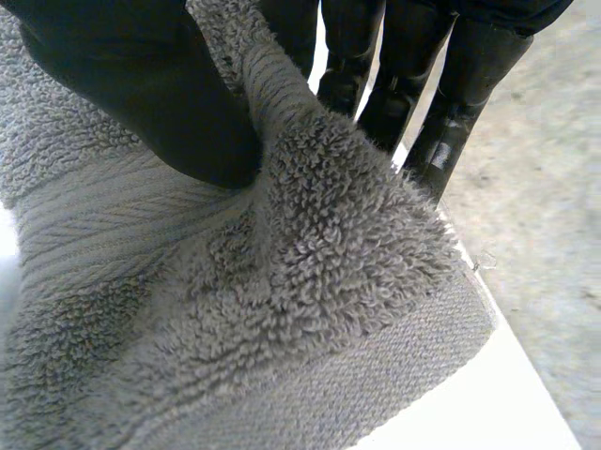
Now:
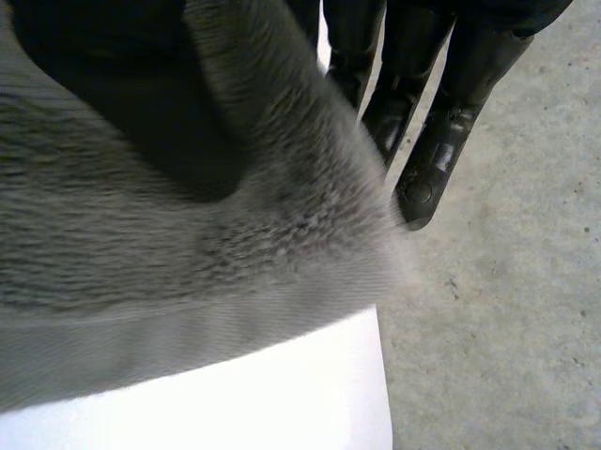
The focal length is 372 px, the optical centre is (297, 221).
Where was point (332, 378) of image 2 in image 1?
[504, 424]
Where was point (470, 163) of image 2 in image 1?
[554, 177]
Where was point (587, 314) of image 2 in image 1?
out of view
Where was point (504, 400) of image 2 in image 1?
out of view
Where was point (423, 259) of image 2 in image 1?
[546, 280]
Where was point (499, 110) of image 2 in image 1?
[561, 122]
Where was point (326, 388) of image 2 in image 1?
[502, 436]
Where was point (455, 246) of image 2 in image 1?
[575, 257]
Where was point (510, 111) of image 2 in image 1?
[573, 119]
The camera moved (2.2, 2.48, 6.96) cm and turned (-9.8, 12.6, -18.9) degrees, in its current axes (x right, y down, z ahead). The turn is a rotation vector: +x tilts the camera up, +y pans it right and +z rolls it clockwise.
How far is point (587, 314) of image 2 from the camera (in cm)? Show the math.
In image 1: out of view, so can't triangulate
Estimated depth ~ 43.2 cm
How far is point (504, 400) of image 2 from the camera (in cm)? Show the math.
In image 1: out of view, so can't triangulate
Estimated depth ~ 47.3 cm
